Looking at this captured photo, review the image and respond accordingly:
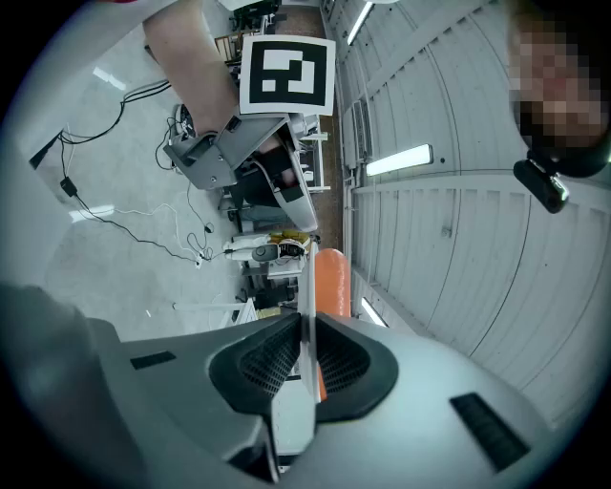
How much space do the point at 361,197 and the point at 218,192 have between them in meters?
2.912

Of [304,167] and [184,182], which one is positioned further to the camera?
[304,167]

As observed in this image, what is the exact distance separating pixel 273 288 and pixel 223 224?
1.632 m

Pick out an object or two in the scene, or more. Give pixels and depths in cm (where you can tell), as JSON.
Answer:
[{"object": "plate", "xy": [305, 287]}, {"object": "carrot", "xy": [332, 282], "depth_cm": 13.6}]

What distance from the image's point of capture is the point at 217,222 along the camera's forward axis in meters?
2.095

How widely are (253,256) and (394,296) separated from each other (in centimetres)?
246.1

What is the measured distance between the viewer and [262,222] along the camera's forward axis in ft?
9.386

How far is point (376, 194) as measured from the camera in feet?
8.249

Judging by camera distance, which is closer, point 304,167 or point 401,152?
point 401,152

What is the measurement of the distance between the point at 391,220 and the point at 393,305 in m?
1.419

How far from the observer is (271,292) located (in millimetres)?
2820

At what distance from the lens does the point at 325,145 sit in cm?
294.6

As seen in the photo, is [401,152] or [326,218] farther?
[326,218]

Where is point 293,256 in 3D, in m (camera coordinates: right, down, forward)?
(-0.216, 0.219, 2.287)

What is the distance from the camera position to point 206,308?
98.7cm

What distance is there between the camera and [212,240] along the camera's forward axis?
6.293ft

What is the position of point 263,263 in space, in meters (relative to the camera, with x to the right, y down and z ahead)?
(-1.053, 0.499, 3.423)

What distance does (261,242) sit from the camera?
233.7 cm
